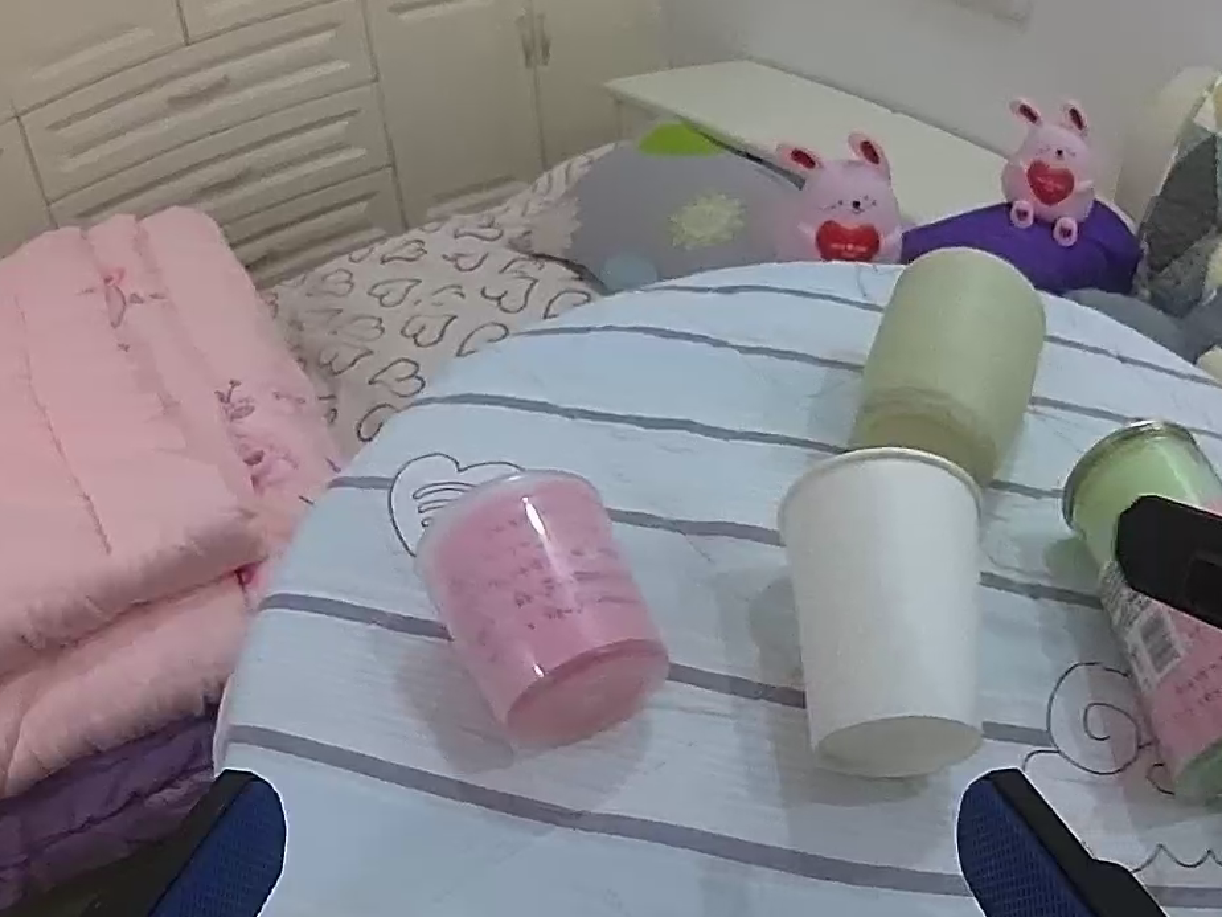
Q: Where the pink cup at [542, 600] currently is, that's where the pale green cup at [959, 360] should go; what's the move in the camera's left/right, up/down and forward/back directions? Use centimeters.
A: Left: 16 cm, down: 9 cm, back: 6 cm.
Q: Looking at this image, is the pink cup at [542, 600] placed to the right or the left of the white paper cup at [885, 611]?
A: Left.
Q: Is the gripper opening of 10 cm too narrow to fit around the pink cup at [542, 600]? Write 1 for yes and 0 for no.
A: 0
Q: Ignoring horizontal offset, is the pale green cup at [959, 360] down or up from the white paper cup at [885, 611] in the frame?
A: Up.
